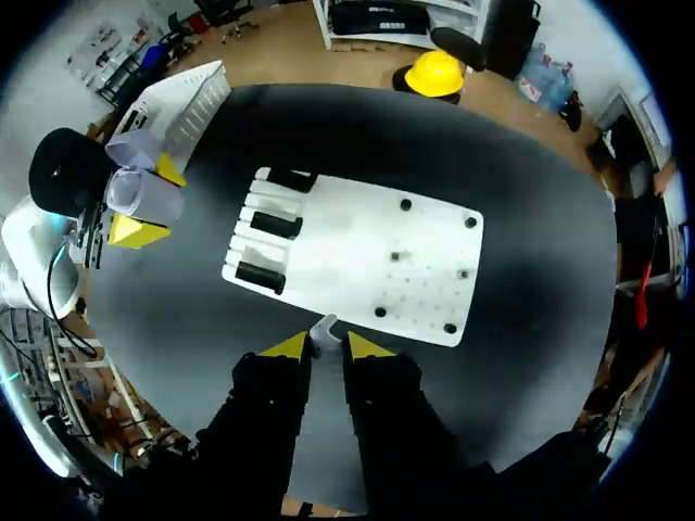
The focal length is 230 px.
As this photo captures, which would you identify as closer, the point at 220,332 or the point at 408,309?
the point at 408,309

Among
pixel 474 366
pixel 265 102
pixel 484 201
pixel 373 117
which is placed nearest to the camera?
pixel 474 366

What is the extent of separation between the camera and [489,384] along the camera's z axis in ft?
0.66

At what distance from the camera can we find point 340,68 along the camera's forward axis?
1.26 metres

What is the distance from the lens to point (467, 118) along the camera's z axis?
0.869 feet

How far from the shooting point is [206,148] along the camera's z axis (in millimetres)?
329

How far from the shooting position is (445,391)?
0.21 metres

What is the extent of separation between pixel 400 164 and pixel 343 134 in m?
0.09

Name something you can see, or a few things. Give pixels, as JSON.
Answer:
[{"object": "small white earbud", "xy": [324, 329]}]

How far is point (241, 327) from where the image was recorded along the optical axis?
0.26 meters

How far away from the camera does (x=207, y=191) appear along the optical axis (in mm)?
308

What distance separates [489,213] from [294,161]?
0.26m

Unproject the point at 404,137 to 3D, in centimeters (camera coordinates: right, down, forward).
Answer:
(9.4, -15.7, 27.4)

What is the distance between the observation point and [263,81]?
4.428 feet

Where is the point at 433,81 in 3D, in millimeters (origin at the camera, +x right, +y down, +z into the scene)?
(394, -681, 663)

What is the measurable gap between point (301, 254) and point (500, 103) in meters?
1.73

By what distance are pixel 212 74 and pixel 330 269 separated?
410 millimetres

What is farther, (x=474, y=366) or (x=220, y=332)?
(x=220, y=332)
